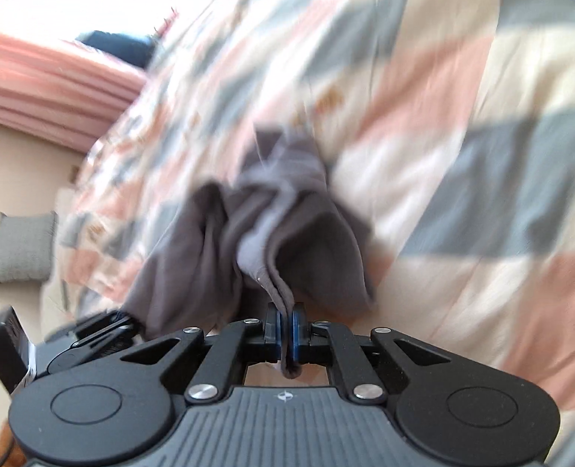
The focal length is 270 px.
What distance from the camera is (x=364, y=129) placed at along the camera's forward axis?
0.282 m

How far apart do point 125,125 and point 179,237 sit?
1.070 meters

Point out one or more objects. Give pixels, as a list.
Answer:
- grey cushion (24,248)
- pink folded blanket (47,88)

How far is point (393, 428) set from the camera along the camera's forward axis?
0.043 m

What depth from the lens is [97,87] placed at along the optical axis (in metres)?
1.239

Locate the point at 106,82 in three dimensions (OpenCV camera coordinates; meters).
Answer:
(-1.086, -0.931, 1.243)

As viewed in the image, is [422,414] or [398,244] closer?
[422,414]

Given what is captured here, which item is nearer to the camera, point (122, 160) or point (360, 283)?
point (360, 283)

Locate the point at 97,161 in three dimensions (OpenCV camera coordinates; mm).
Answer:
(-835, -328, 999)

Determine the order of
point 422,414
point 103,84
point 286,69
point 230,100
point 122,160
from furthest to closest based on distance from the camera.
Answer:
point 103,84 > point 122,160 > point 230,100 > point 286,69 > point 422,414

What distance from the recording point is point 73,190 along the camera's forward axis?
49.33 inches

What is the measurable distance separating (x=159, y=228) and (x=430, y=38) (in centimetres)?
56.4

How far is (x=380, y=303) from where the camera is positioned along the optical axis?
0.678 ft

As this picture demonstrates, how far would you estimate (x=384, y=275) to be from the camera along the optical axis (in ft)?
0.700

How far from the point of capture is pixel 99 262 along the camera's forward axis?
0.686 m

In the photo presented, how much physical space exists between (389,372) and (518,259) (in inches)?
6.45

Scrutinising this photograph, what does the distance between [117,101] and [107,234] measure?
121.9 centimetres

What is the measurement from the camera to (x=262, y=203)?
0.211 metres
